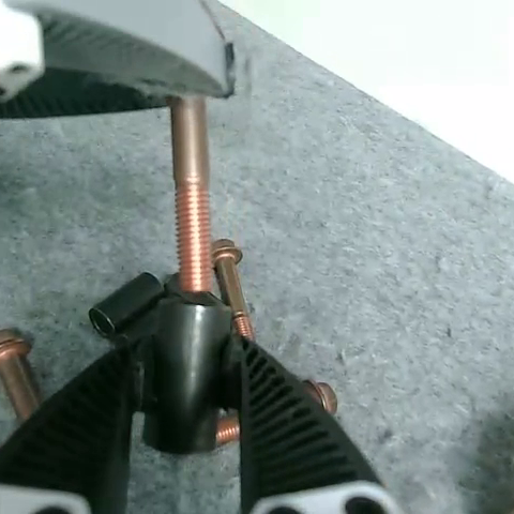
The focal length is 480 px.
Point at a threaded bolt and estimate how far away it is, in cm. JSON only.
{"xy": [191, 205], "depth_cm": 12.1}
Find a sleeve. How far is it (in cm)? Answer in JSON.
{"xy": [177, 399], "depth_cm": 11.7}
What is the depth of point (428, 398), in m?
0.239
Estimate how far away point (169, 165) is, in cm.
31.6
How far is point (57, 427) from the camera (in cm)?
8.8
